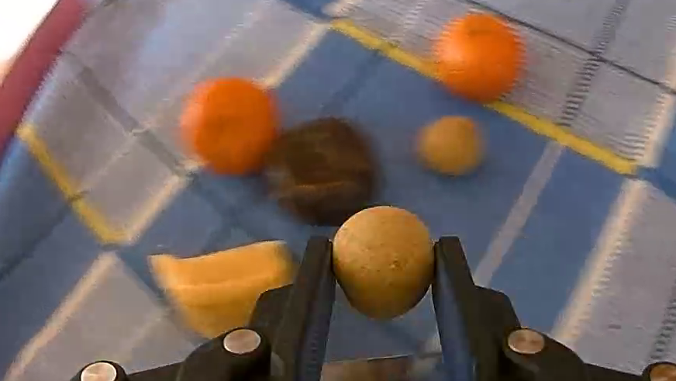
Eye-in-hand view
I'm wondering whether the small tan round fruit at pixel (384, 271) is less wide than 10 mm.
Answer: Nope.
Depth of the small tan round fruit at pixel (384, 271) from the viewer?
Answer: 108 mm.
